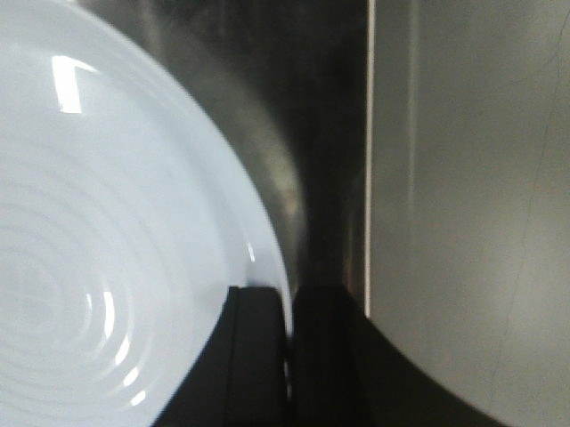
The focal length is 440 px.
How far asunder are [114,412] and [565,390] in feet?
3.38

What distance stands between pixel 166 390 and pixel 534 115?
34.70 inches

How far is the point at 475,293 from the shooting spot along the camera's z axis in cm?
88.5

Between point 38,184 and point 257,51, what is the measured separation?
79 mm

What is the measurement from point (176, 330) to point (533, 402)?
99.3 cm

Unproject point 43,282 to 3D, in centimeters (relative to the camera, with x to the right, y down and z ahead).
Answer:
(-7.8, 2.7, 14.6)

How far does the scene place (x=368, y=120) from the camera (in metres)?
0.12

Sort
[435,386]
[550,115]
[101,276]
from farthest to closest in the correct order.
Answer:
[550,115], [101,276], [435,386]

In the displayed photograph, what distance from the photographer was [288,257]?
0.440 ft

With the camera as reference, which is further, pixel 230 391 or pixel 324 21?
pixel 324 21

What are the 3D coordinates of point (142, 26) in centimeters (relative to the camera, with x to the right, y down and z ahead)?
(-3.6, -4.4, 11.4)

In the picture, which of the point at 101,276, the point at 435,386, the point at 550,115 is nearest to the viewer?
the point at 435,386

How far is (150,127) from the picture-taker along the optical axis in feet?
0.40

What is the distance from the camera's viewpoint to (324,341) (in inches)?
3.54

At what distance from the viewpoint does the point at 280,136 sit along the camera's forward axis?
0.392ft

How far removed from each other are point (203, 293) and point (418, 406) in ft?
0.28

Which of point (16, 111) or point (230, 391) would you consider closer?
point (230, 391)

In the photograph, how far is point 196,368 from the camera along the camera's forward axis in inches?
3.15

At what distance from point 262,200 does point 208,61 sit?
44mm

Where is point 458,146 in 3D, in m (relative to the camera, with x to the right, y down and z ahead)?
(0.337, -0.102, 0.862)

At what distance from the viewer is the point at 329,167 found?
0.12 metres

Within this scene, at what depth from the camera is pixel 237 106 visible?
11.8 centimetres

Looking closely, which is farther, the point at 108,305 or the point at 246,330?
the point at 108,305
